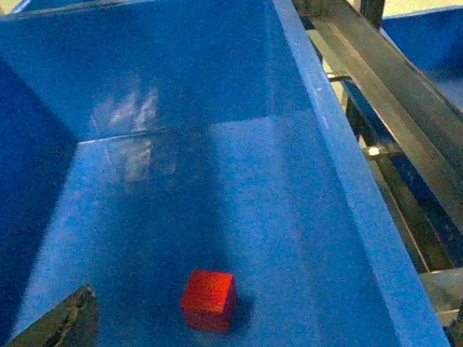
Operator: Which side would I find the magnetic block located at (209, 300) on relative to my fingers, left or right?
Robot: left
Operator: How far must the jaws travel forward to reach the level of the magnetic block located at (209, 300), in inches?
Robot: 6.7 in
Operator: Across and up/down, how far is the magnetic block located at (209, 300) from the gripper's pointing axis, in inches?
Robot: left: 1.4 in, then down: 6.1 in
